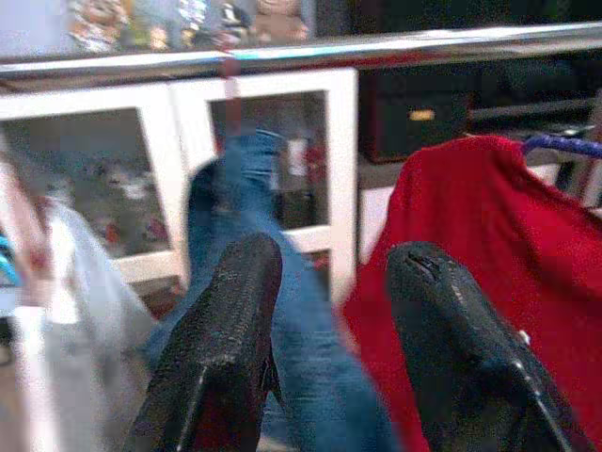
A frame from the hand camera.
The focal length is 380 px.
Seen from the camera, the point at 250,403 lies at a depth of 2.6 inches.
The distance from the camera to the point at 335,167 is 35.3 inches.
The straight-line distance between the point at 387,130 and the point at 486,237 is 27.3 inches.
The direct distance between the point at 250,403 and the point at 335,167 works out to 33.5 inches.
